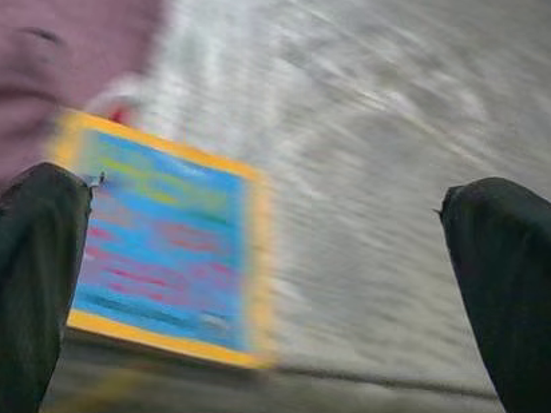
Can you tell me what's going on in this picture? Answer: Two dark gripper fingers reach over a greyish surface, with a flat, colourful rectangular item at the left and something purplish in the upper left corner.
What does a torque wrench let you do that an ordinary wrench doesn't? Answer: It lets you tighten a bolt to a specific, measured torque.
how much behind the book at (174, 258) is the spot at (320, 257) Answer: 6.0 centimeters.
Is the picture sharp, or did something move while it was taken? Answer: Blurry, apparently from motion
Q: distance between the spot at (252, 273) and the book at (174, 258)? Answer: 5.5 centimeters.
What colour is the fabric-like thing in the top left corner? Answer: Dusty purple or mauve
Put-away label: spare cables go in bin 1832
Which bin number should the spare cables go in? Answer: The spare cables should go in bin 1832.
